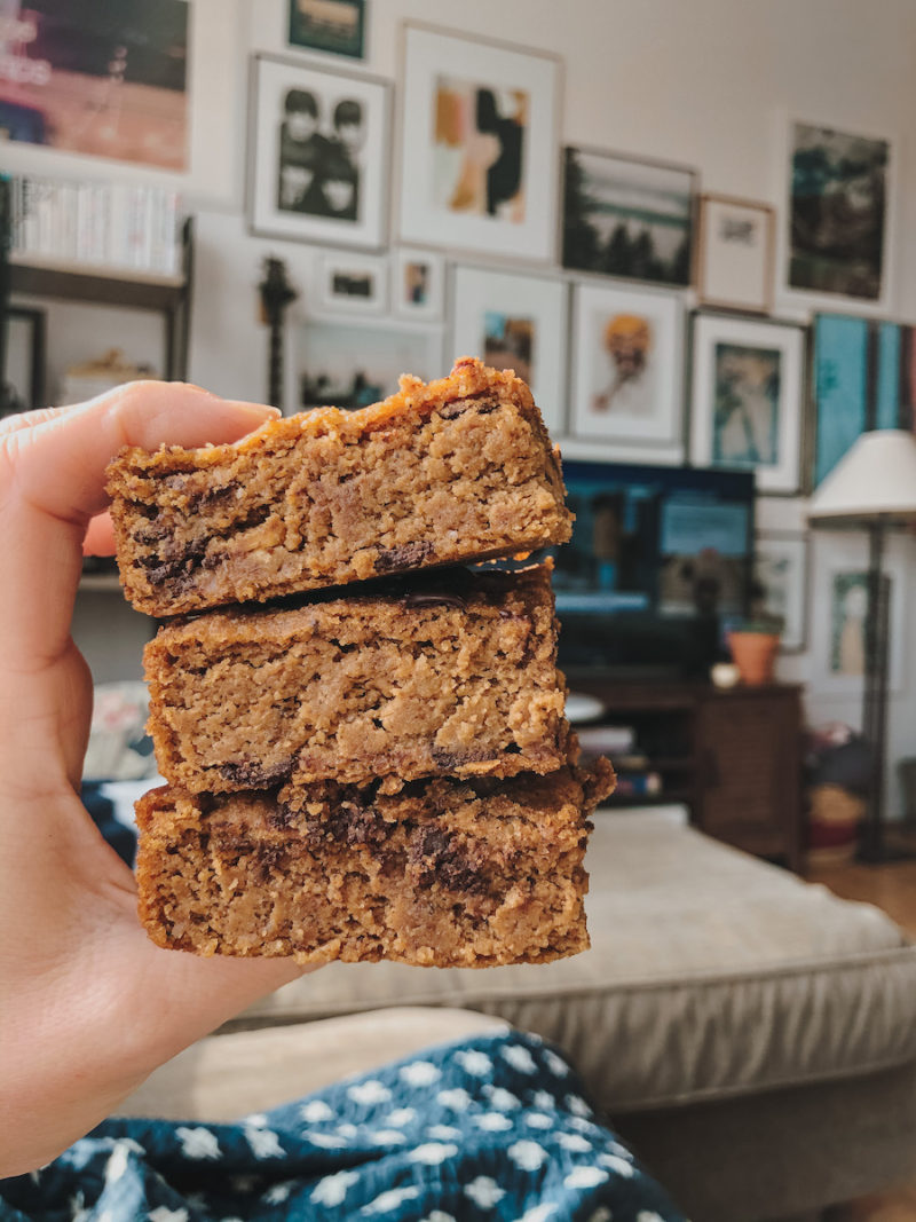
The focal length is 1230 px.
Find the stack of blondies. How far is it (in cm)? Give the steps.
Location: (358, 687)
Edges: (344, 414), (378, 955)
Size in the image = √((378 - 344)² + (955 - 414)²) = 542 px
Real size ≈ 8.0 cm
Depth = focal length · real size / size in the image = 1230 · 8.0 / 542 = 18.2 cm
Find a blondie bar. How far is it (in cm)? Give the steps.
Location: (342, 497)
Edges: (119, 542), (554, 454)
Size in the image = √((554 - 119)² + (542 - 454)²) = 444 px
Real size ≈ 6.5 cm
Depth = focal length · real size / size in the image = 1230 · 6.5 / 444 = 18.0 cm
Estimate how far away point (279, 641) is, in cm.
18.1
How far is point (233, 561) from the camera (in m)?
0.182
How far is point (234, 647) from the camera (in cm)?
18.2
